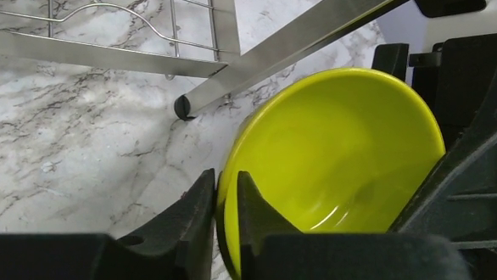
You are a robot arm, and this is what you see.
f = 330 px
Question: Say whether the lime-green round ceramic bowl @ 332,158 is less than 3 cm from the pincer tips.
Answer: Nope

